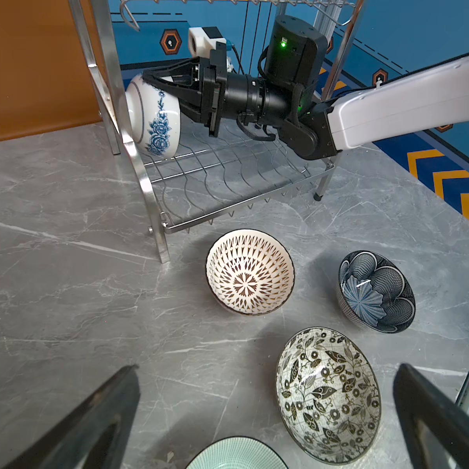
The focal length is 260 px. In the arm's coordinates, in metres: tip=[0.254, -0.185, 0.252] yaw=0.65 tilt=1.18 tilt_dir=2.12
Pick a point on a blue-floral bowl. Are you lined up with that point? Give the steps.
Blue-floral bowl: at (157, 122)
Going straight down, the gripper lands at: (213, 434)
Gap right in the image ≈ -0.122 m
Gap up in the image ≈ 0.302 m
Image right, in the arm's axes = (cos(yaw), sin(yaw)) = (cos(0.65), sin(0.65)) = (0.796, 0.605)
Image up, in the arm's axes = (-sin(yaw), cos(yaw)) = (-0.605, 0.796)
Move = gap right * image right + gap up * image up = -0.122 * (0.796, 0.605) + 0.302 * (-0.605, 0.796) = (-0.280, 0.167) m
Goal = tip + move = (0.254, -0.185) + (-0.280, 0.167) = (-0.026, -0.018) m
Distance to move = sqrt((-0.280)^2 + 0.167^2) = 0.326 m
Lined up (within 0.02 m)? 0.326 >= 0.02, so no
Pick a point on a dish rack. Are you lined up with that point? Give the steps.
Dish rack: at (144, 183)
Going straight down, the gripper lands at: (213, 434)
Gap right in the image ≈ -0.110 m
Gap up in the image ≈ 0.196 m
Image right, in the arm's axes = (cos(yaw), sin(yaw)) = (cos(0.65), sin(0.65)) = (0.796, 0.605)
Image up, in the arm's axes = (-sin(yaw), cos(yaw)) = (-0.605, 0.796)
Move = gap right * image right + gap up * image up = -0.110 * (0.796, 0.605) + 0.196 * (-0.605, 0.796) = (-0.206, 0.089) m
Goal = tip + move = (0.254, -0.185) + (-0.206, 0.089) = (0.048, -0.096) m
Distance to move = sqrt((-0.206)^2 + 0.089^2) = 0.224 m
Lined up (within 0.02 m)? 0.224 >= 0.02, so no
